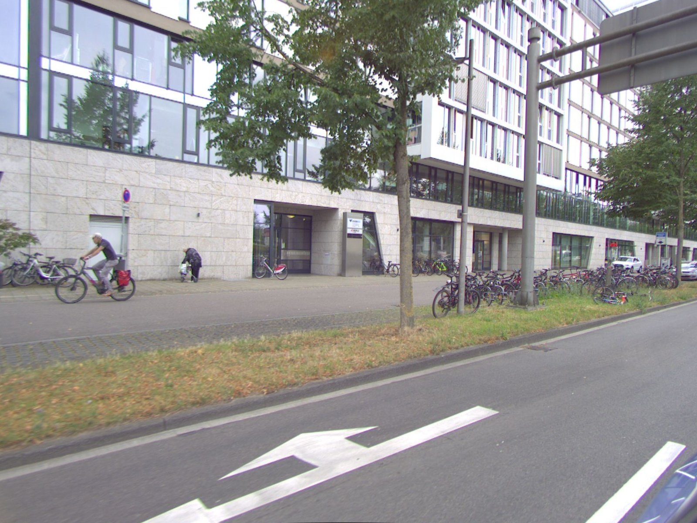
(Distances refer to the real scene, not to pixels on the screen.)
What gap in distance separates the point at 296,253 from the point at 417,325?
17541mm

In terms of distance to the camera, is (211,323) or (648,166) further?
(648,166)

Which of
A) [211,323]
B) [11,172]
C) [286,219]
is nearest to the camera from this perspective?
[211,323]

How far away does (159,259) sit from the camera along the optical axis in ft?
57.8

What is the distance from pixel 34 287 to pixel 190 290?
4.83 m

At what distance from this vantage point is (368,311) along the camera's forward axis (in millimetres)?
11653

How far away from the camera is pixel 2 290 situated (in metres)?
13.0

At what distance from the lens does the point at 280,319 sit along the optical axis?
9.93 metres

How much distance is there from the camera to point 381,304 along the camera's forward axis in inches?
526

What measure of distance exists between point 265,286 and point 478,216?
69.0 ft

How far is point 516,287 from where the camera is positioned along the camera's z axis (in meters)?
13.7

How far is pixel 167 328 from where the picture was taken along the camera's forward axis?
841 centimetres

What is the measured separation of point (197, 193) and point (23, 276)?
6.92 metres

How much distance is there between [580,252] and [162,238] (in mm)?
43355

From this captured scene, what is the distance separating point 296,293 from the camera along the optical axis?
49.9 ft

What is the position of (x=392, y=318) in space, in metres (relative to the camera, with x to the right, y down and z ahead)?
(0.98, 1.23, 9.75)

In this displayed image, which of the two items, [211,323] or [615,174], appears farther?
[615,174]

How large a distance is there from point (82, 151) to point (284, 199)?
875cm

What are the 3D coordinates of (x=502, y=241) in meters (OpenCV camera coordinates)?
(14.38, -1.83, 40.55)

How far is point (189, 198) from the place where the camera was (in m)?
18.3

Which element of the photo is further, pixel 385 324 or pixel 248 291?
pixel 248 291

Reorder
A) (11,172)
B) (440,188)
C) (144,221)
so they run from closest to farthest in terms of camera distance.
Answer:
(11,172)
(144,221)
(440,188)

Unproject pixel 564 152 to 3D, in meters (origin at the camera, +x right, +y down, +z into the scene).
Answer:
(18.31, -8.92, 36.90)
